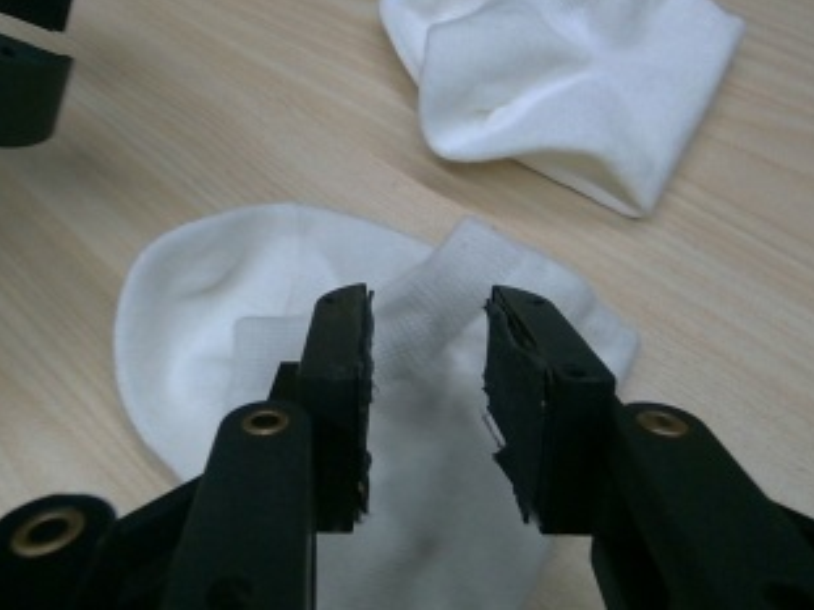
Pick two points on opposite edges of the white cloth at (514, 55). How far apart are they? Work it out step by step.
Physical size ≈ 10.1 cm
Edge pixels: (380, 14), (702, 114)
Size in the image = √((702 − 380)² + (114 − 14)²) = 337 px
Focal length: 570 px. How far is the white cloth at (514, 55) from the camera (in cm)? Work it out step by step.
Distance = focal length × physical size ÷ size in the image = 570 × 10.1 ÷ 337 = 17.1 cm
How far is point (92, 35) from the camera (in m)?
0.199
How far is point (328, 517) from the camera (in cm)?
7.2
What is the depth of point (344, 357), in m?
0.073
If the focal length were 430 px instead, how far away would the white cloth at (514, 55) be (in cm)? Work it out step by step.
Distance = focal length × physical size ÷ size in the image = 430 × 10.1 ÷ 337 = 12.9 cm
